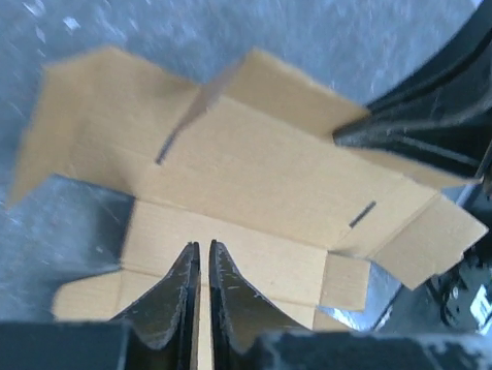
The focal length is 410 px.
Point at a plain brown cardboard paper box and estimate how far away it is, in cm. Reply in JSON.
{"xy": [231, 159], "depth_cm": 26.3}
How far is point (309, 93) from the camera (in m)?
0.209
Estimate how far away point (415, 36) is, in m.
0.462
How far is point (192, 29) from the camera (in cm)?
32.1
